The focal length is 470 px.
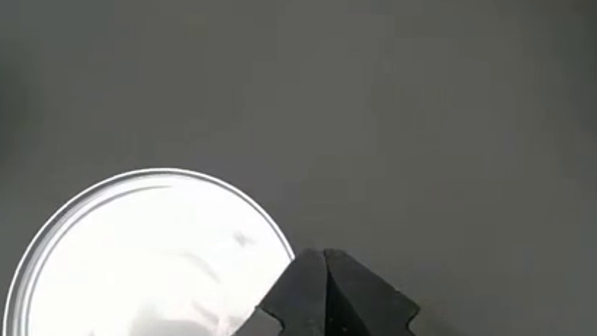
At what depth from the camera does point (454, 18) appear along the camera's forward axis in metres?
0.23

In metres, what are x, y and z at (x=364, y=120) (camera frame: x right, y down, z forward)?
(0.029, -0.021, 0.213)

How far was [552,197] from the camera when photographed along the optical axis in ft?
0.66

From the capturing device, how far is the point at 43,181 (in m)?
0.21

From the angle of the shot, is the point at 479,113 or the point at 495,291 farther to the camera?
the point at 479,113

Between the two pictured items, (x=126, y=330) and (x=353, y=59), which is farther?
(x=353, y=59)

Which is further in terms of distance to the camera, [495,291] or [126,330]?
[495,291]

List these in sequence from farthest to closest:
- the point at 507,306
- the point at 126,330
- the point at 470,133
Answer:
the point at 470,133 → the point at 507,306 → the point at 126,330

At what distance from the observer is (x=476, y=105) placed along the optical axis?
0.21 metres

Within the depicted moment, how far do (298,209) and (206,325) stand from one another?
0.08m

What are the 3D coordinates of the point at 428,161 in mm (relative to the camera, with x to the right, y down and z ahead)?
(56, -3, 207)

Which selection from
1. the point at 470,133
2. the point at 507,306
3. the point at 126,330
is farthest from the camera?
the point at 470,133

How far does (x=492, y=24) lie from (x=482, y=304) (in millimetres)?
127

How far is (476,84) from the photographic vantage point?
21.7 centimetres

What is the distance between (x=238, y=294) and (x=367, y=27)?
0.484ft

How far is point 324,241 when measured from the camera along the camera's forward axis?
0.648 ft

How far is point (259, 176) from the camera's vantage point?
0.674ft

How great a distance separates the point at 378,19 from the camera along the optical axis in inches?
8.94

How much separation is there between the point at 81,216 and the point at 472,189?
0.504ft

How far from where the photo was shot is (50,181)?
8.10 inches

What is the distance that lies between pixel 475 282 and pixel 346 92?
0.10m

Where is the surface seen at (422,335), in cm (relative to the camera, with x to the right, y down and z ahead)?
(1.7, 2.4, 6.7)

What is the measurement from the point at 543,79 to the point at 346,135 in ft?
0.30
